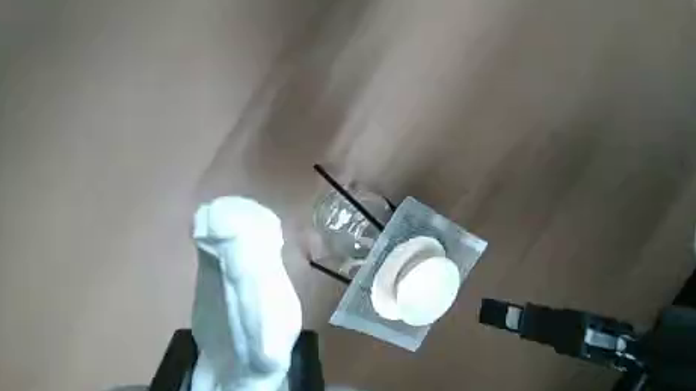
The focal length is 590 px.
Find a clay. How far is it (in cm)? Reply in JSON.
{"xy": [243, 316], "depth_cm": 13.5}
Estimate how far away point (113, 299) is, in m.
0.519
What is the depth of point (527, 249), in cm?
76.7
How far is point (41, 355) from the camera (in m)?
0.507
